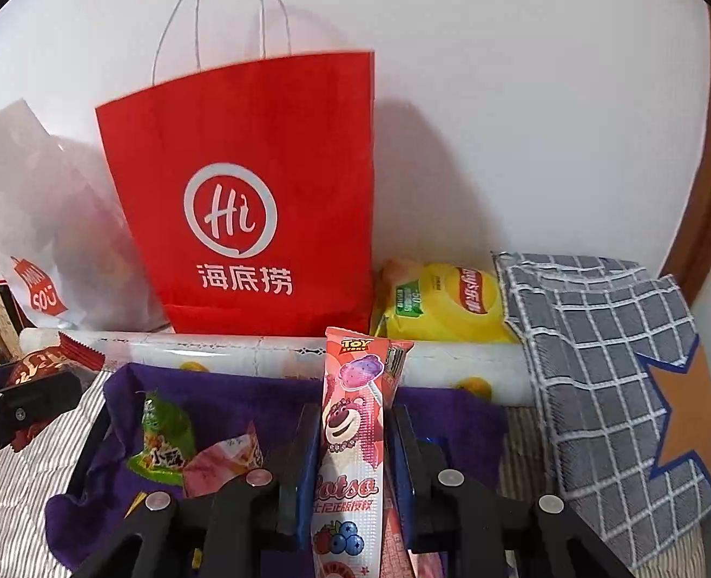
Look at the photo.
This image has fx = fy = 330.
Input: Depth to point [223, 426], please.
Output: 255 millimeters
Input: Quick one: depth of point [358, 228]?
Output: 242 millimeters
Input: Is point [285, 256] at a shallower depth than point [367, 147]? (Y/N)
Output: N
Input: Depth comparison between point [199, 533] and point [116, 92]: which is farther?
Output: point [116, 92]
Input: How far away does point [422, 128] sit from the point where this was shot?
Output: 306 millimeters
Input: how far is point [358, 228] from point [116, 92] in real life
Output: 351 millimeters
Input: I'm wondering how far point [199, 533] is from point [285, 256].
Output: 225 millimeters
